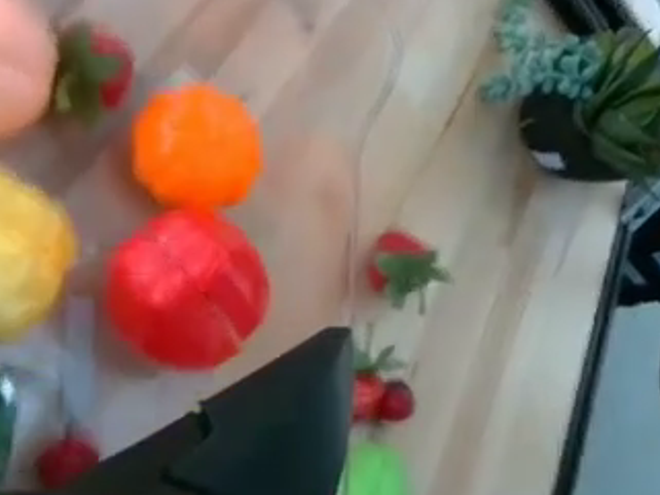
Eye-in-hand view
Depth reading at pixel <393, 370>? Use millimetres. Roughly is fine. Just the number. 348
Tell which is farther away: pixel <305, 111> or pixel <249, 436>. pixel <305, 111>
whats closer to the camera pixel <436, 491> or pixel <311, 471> pixel <311, 471>
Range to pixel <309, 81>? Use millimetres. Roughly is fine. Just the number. 355
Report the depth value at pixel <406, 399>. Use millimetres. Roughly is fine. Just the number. 324
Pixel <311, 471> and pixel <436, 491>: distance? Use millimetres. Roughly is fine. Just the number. 289
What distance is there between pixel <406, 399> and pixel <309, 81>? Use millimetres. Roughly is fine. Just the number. 171
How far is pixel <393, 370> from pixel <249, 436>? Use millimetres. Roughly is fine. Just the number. 284
